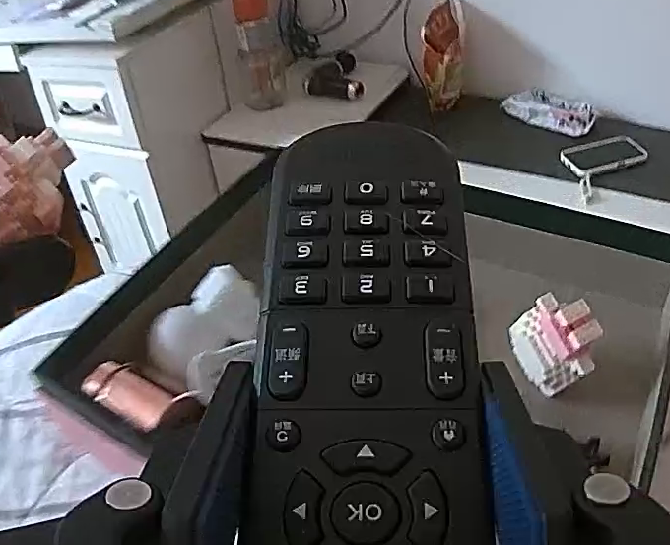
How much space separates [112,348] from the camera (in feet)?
0.995

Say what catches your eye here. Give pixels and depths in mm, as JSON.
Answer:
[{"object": "rigid remote", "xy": [369, 469], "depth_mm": 96}]

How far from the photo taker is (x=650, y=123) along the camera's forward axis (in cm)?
110.0

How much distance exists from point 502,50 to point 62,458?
114.0cm

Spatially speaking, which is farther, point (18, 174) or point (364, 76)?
point (364, 76)

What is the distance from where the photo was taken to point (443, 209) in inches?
5.16

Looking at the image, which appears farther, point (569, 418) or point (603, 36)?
point (603, 36)

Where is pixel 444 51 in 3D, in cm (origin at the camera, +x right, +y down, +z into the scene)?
(21.5, -43.3, 112.8)

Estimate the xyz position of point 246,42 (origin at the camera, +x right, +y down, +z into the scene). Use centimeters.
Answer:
(-17.2, -43.6, 109.7)

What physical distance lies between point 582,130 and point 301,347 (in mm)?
1115

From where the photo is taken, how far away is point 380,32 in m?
1.253

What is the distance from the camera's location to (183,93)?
109.3 centimetres

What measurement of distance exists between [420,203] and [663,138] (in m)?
1.138

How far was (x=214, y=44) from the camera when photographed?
1.125 m

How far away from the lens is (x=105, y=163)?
1.117 meters

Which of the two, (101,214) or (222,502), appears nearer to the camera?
(222,502)

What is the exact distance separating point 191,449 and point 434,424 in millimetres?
41

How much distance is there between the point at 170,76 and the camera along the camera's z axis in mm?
1049
